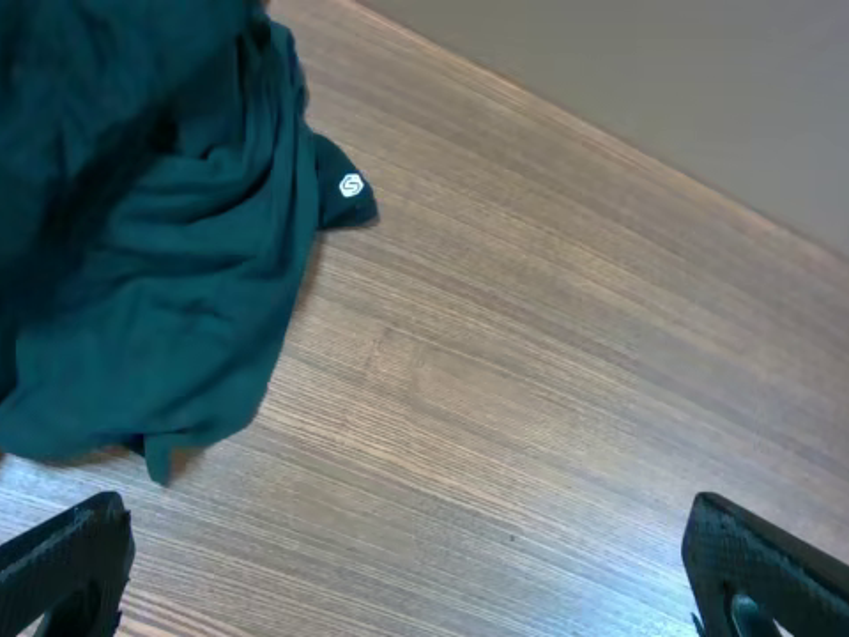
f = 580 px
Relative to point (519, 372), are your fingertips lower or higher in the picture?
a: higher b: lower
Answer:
b
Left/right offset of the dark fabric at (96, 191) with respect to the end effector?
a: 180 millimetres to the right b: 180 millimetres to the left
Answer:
b
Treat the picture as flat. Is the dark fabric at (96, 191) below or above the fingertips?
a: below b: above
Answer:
b
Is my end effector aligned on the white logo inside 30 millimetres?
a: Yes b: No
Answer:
b
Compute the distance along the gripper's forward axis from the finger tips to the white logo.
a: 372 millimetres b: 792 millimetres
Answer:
a
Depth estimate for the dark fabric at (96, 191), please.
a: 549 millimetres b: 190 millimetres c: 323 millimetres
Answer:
c
